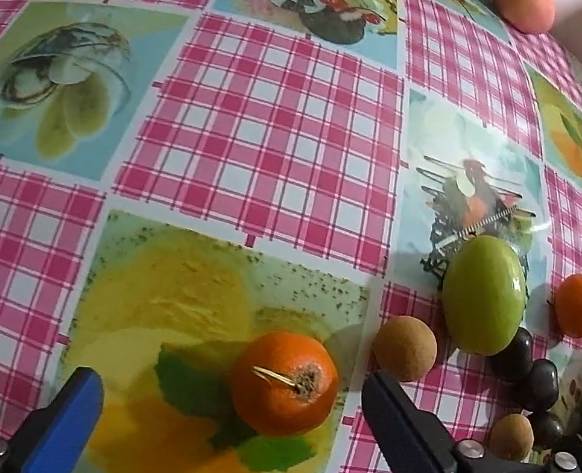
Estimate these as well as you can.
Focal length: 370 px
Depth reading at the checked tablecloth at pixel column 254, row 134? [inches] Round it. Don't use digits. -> six inches
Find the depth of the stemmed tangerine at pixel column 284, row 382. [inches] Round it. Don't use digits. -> four inches
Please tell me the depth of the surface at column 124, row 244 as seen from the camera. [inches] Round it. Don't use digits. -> five inches
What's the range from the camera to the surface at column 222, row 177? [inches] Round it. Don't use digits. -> six inches
